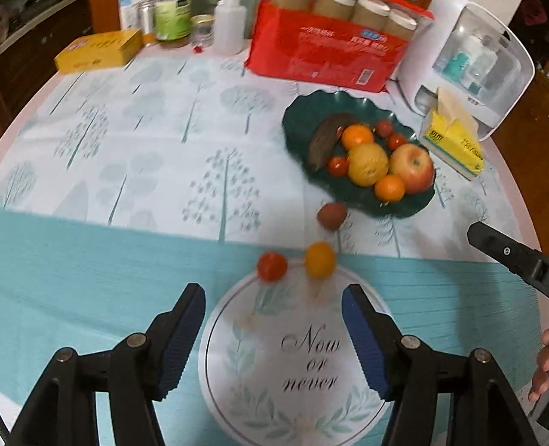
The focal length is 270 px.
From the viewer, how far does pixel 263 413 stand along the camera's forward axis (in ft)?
0.631

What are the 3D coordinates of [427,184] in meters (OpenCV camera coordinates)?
(0.201, -0.050, 0.304)

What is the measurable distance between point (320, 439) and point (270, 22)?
0.533m

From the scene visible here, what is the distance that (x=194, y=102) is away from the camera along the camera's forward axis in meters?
0.363

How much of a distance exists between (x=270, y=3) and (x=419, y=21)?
280 mm

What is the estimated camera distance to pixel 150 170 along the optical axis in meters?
0.291

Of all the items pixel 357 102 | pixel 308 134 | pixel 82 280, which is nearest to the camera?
pixel 82 280

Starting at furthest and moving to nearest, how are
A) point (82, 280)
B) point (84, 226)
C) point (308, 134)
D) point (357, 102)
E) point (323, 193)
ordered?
point (357, 102) → point (308, 134) → point (323, 193) → point (84, 226) → point (82, 280)

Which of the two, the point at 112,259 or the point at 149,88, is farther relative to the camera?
the point at 149,88

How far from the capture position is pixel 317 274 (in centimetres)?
24.9

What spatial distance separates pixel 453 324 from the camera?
26.4cm

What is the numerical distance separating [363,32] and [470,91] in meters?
0.264

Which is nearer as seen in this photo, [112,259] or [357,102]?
[112,259]

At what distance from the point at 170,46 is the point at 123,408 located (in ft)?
1.993

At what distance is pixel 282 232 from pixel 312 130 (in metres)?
0.174

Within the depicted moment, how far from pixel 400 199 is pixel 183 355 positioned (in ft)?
0.981

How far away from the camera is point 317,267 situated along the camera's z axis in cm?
24.7

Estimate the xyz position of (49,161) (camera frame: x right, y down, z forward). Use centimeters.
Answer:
(-32.0, -8.8, 26.8)

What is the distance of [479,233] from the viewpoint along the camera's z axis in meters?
0.151

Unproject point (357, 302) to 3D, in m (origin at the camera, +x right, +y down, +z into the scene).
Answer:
(0.034, 0.033, 0.101)

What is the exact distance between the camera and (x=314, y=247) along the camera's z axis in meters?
0.255

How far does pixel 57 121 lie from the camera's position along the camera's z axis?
30.4 centimetres

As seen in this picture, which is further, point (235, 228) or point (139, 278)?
point (235, 228)
